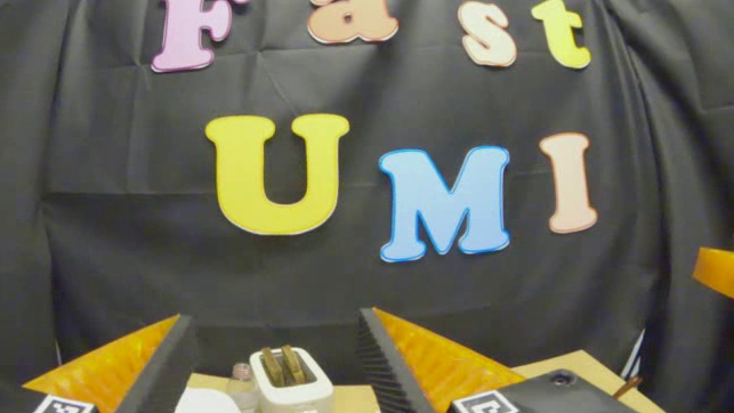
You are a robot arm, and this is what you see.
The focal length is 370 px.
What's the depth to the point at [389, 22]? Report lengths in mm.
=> Approximately 628 mm
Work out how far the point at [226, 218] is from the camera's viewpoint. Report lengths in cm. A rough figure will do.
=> Approximately 63 cm
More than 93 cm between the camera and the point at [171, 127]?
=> No
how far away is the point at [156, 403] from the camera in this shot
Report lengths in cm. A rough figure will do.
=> Approximately 9 cm
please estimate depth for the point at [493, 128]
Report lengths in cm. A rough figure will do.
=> Approximately 65 cm
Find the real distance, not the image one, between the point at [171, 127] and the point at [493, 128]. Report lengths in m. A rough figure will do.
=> Approximately 0.62 m
